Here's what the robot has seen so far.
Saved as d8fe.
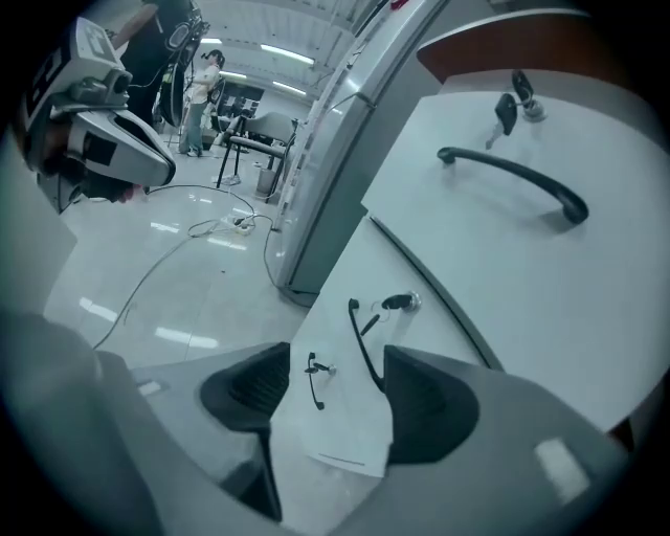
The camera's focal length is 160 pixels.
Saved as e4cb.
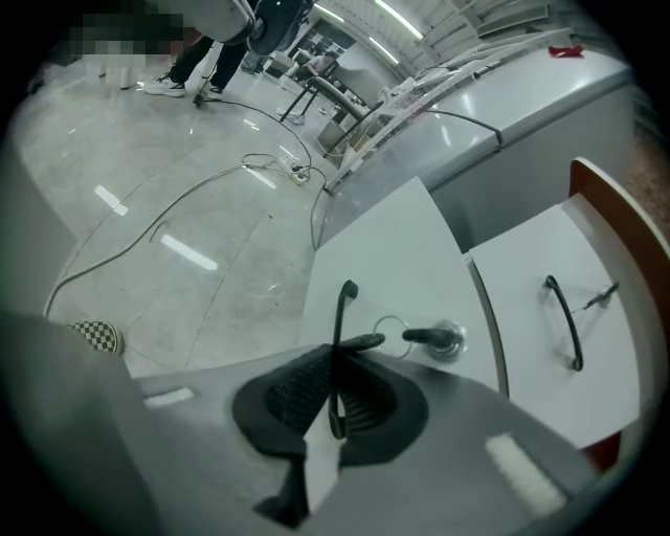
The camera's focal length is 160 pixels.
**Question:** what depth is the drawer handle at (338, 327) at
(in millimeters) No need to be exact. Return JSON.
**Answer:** {"estimate_mm": 125}

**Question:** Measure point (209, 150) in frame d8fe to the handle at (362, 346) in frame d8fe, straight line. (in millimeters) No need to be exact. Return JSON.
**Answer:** {"estimate_mm": 4108}

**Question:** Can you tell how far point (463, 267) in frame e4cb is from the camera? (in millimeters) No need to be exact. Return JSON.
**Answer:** {"estimate_mm": 94}

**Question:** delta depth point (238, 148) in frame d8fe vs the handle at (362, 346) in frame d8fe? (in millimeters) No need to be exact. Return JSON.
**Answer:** {"estimate_mm": 997}

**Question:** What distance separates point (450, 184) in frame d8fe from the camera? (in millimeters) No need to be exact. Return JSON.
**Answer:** {"estimate_mm": 102}

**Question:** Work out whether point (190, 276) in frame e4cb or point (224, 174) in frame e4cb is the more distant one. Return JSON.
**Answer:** {"estimate": "point (224, 174) in frame e4cb"}

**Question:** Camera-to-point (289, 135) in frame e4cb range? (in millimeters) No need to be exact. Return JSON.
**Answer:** {"estimate_mm": 945}

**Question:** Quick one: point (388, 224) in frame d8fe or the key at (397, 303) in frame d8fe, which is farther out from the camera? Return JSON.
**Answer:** {"estimate": "point (388, 224) in frame d8fe"}

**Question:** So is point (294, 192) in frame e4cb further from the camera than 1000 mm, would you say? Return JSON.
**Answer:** {"estimate": false}

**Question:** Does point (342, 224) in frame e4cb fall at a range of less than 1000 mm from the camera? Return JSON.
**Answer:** {"estimate": true}

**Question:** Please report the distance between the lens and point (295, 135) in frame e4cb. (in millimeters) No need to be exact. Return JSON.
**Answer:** {"estimate_mm": 1006}

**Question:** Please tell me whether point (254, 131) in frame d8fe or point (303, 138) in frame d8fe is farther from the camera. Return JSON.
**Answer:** {"estimate": "point (254, 131) in frame d8fe"}

